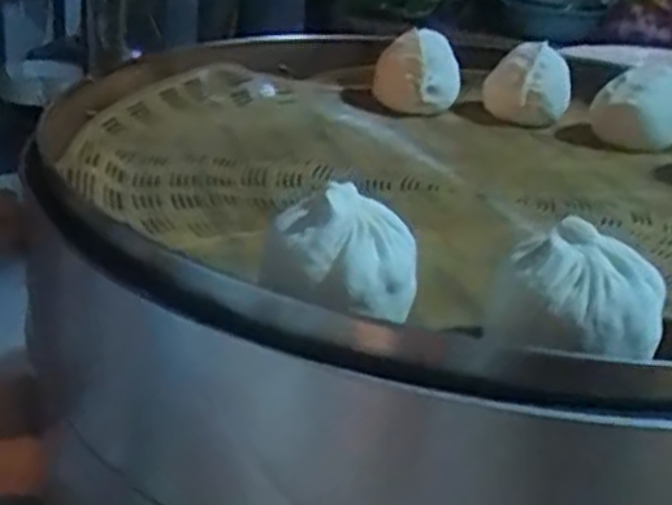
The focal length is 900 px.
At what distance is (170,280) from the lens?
34.1 cm

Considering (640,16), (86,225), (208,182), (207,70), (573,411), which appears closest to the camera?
(573,411)

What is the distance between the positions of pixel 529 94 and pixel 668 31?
6.535 ft

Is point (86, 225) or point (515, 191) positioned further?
point (515, 191)

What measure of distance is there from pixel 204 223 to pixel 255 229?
2.7cm

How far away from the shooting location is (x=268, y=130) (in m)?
0.602

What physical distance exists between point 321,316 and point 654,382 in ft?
0.362

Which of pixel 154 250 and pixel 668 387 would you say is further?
pixel 154 250

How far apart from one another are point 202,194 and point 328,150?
4.35 inches

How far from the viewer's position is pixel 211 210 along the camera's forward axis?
0.474 m

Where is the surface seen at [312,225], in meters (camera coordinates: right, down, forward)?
(-0.009, -0.010, 0.333)

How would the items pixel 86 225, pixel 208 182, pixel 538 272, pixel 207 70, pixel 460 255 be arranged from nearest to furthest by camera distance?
pixel 538 272 → pixel 86 225 → pixel 460 255 → pixel 208 182 → pixel 207 70

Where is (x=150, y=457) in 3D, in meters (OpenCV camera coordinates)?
(-0.076, 0.084, 0.366)

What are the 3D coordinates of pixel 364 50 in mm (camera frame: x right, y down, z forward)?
(22, -159, 712)

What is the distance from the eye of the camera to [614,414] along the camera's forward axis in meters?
0.293

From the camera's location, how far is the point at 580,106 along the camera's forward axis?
0.699 metres

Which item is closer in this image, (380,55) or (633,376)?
(633,376)

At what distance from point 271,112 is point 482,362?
0.375 metres

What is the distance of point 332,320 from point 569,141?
1.271ft

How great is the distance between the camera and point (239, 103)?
0.645 metres

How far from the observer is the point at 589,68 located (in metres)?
0.725

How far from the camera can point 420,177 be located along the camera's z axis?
554 mm

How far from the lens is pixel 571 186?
1.899 ft
